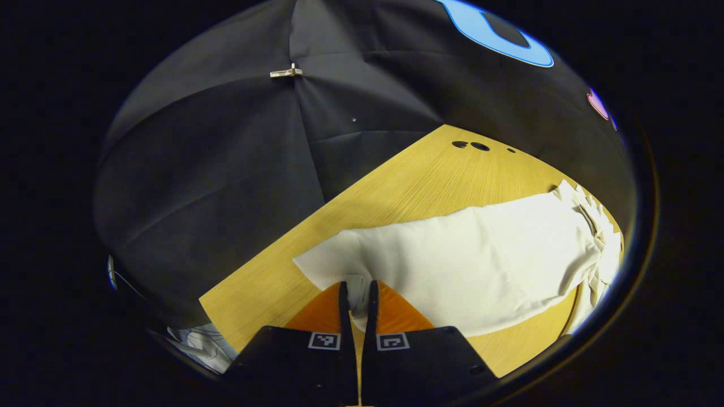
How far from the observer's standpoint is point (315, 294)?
0.139m

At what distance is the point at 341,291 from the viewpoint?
0.115 meters

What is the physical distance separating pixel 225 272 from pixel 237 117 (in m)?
0.612

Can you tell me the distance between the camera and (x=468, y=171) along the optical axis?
29.3 centimetres

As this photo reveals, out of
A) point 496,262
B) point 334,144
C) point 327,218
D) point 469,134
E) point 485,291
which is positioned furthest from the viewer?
point 334,144

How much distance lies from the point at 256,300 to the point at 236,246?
0.515 m

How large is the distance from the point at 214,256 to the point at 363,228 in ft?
1.985

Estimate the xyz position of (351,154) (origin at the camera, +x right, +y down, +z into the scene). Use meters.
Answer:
(-0.034, -0.212, 0.620)

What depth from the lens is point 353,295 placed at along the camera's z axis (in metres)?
0.117

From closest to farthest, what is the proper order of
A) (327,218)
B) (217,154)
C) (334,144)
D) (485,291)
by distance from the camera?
(485,291)
(327,218)
(217,154)
(334,144)

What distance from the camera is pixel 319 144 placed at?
1.842ft

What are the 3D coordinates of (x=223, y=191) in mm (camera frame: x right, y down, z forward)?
(-417, -52, 433)

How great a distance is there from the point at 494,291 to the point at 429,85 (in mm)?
607

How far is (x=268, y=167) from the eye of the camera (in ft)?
1.645

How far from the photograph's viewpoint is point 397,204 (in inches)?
9.22

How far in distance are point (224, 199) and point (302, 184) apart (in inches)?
10.64

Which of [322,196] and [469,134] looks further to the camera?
[322,196]

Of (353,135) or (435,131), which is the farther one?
(353,135)

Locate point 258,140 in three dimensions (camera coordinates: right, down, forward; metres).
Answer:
(-0.309, -0.225, 0.448)

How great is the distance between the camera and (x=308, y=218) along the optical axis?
221 mm

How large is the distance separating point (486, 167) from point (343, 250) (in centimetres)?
33.9

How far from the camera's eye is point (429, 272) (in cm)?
15.0
